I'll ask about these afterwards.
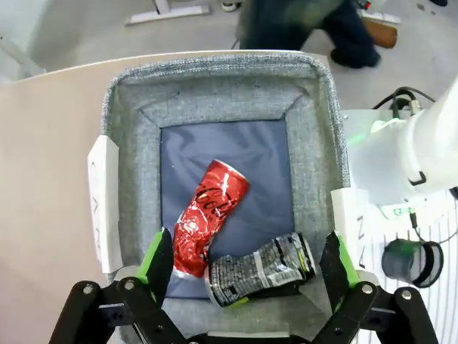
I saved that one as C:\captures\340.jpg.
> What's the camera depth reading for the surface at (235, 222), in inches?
13 inches.
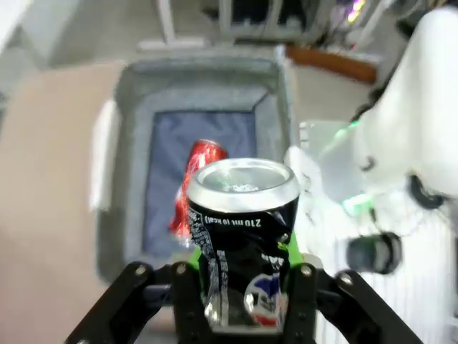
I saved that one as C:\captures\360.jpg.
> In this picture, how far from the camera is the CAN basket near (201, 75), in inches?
14 inches.
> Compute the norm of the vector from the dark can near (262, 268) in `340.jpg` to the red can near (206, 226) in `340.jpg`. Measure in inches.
3 inches.
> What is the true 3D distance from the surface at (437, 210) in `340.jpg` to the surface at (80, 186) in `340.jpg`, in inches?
26 inches.
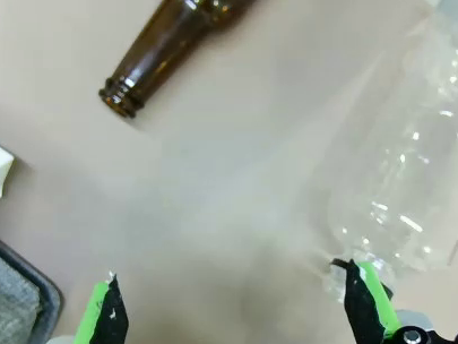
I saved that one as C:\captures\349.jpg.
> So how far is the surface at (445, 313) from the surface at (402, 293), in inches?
2 inches.
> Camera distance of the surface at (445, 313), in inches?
11 inches.
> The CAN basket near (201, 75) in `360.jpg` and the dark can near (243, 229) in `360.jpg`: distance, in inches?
12 inches.
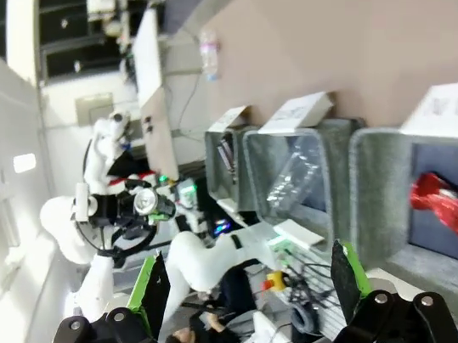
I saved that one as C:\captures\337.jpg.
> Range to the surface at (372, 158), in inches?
16 inches.
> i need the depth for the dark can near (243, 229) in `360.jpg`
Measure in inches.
4 inches.
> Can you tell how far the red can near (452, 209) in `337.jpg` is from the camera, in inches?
12 inches.
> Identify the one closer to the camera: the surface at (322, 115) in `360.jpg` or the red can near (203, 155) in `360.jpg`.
The red can near (203, 155) in `360.jpg`.
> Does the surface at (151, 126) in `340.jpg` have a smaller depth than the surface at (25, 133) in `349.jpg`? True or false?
False.
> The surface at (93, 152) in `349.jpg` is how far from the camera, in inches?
10 inches.
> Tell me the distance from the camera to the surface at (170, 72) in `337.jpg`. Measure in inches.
115 inches.
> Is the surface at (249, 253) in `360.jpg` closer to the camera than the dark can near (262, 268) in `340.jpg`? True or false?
True.
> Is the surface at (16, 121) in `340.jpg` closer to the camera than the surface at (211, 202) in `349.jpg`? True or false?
False.
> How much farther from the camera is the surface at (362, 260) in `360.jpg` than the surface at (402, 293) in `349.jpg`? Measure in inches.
7 inches.
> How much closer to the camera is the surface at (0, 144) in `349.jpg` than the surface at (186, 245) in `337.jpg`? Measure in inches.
30 inches.
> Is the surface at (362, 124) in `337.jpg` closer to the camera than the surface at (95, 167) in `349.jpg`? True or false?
False.
